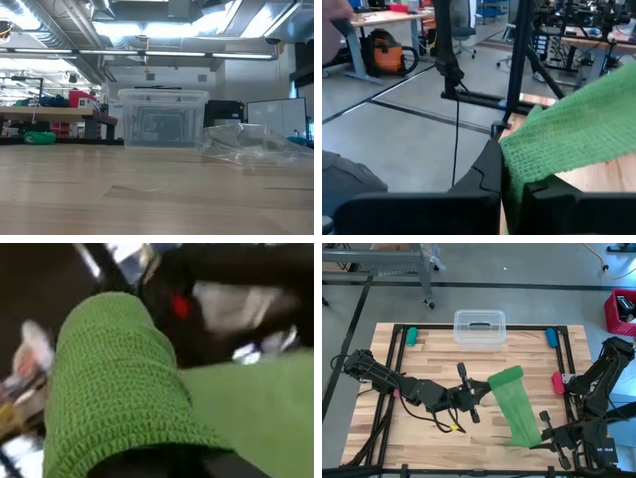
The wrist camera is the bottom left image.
the small roll at (111, 392) compared to the surface at (47, 306), nearer: the small roll at (111, 392)
Euclidean distance the surface at (16, 359) to the small roll at (111, 392): 3.6 meters
dist the surface at (29, 320) to the surface at (69, 265): 0.6 meters
estimated depth of the surface at (46, 326): 3.6 meters
the surface at (69, 265) depth estimate: 3.4 meters
lens-to-surface at (40, 302) distance: 3.5 meters
